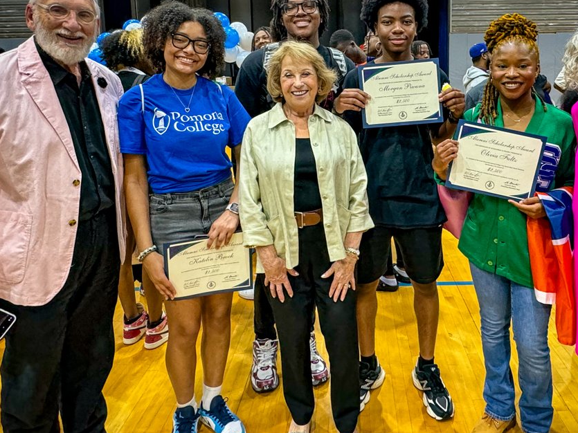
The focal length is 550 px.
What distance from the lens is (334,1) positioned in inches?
416

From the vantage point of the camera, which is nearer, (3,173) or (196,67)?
(3,173)

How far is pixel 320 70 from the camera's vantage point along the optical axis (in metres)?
1.95

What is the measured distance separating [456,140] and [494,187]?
0.73 ft

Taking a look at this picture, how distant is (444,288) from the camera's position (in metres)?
4.05

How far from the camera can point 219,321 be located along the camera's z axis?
7.46ft

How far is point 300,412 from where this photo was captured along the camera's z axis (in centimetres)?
217

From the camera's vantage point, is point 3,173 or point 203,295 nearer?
point 3,173

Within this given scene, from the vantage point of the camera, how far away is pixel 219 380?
2.42 meters

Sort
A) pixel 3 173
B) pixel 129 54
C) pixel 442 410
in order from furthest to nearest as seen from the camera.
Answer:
pixel 129 54 > pixel 442 410 > pixel 3 173

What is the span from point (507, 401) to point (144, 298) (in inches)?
109

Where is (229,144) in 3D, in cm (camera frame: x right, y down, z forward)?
(-23, -28, 217)

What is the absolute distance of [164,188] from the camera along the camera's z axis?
2.06 meters

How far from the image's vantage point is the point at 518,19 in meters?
1.86

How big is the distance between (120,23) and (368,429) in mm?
7782

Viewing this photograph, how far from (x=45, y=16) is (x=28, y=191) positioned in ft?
1.82

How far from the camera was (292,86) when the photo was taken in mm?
1901

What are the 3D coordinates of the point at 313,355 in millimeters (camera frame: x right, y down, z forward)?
(128, 727, 2843)

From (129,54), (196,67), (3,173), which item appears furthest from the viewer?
(129,54)

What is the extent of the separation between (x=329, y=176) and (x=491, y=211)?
0.63 meters

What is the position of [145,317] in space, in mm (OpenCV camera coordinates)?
(-904, 644, 3500)

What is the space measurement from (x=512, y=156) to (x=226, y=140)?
1.05 meters

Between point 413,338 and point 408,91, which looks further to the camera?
point 413,338
